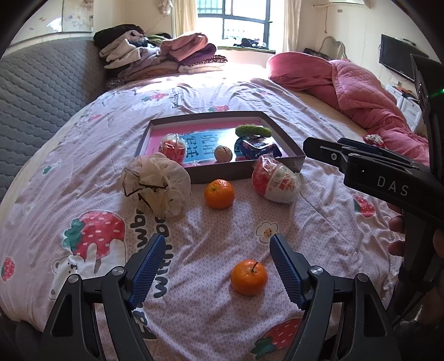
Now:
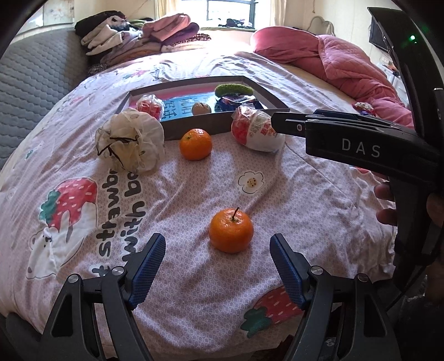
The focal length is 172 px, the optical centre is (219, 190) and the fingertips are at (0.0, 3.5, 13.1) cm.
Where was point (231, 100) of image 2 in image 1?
[251, 144]
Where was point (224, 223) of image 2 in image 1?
[245, 273]
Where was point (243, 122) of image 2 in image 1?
[263, 177]
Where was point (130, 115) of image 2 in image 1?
[159, 165]
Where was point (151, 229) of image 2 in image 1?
[179, 271]
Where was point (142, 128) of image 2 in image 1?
[169, 176]
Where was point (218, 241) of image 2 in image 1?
[238, 285]
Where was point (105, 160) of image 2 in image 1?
[132, 200]
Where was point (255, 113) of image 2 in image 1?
[275, 168]
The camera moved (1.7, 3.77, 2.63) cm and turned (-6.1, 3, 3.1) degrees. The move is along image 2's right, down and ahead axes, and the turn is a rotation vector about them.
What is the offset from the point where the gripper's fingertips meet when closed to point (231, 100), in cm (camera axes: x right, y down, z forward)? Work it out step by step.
Same point in image 1: (251, 144)
Lens distortion: too large to triangulate
Depth ≈ 26.3 cm
Right of the camera ≈ 2.1 cm
Down from the camera ≈ -15.3 cm
From the fingertips = (right, down, depth) − fingertips = (2.1, -15.3, 26.3) − (0.0, 3.5, 13.1) = (2.1, -18.8, 13.2) cm
Would closing now pinch that exact spot? no
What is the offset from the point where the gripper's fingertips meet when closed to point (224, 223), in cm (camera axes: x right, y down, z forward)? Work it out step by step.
Same point in image 1: (245, 273)
Lens distortion: too large to triangulate
Depth ≈ 13.7 cm
Right of the camera = (x − centre x) × depth ÷ focal length = (224 − 219) × 13.7 ÷ 172 = 0.4 cm
Down from the camera = (y − centre y) × depth ÷ focal length = (223 − 190) × 13.7 ÷ 172 = 2.6 cm
From the fingertips = (right, down, depth) − fingertips = (0.4, 2.6, 13.7) − (0.0, 3.5, 13.1) = (0.4, -0.9, 0.6) cm
Would closing now pinch that exact spot? maybe
